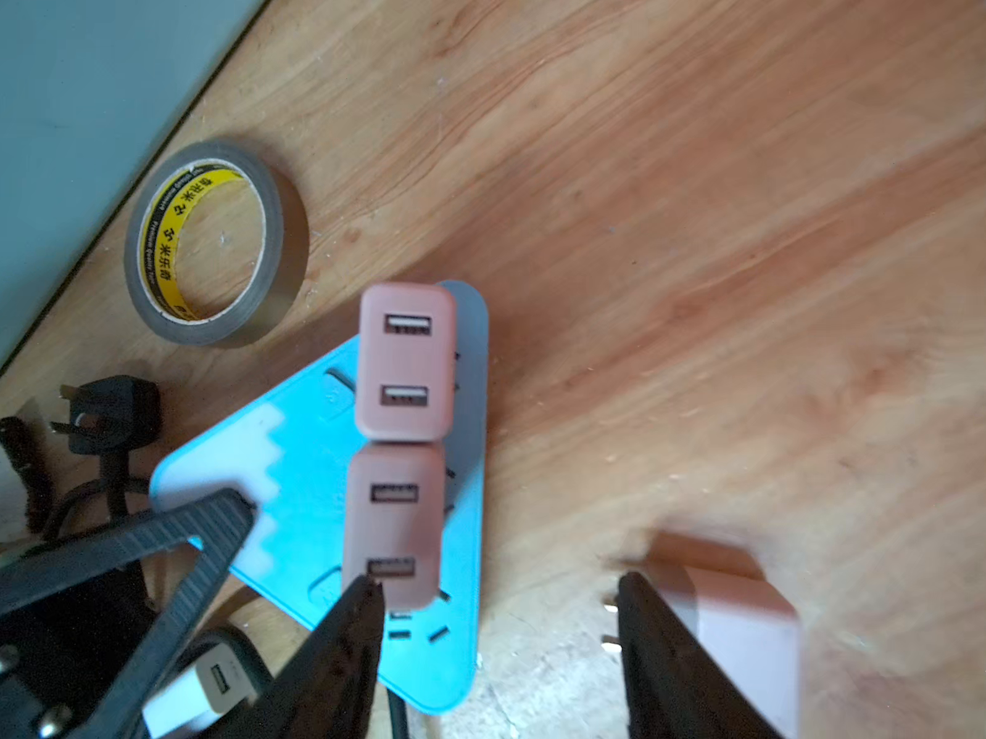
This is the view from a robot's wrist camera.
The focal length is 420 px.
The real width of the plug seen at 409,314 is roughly 2.6 cm.
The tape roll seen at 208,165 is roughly 9.9 cm across.
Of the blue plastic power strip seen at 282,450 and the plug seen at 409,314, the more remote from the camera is the blue plastic power strip.
